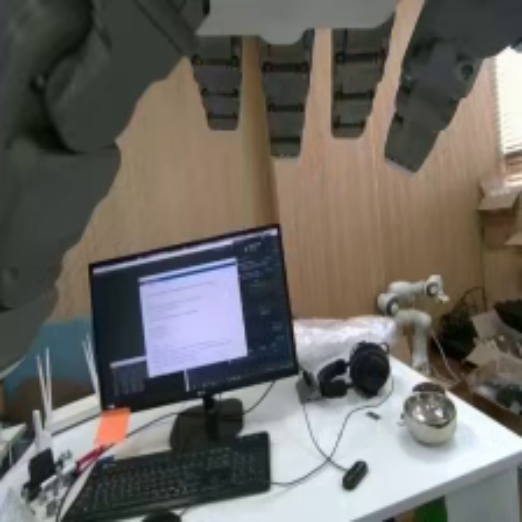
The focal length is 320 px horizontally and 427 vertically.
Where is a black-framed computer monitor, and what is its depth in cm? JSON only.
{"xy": [194, 320], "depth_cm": 89.3}
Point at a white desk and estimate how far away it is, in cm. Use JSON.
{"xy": [401, 471], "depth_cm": 64.2}
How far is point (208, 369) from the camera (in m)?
0.89
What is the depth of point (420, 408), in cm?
73.4
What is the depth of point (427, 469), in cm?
63.7
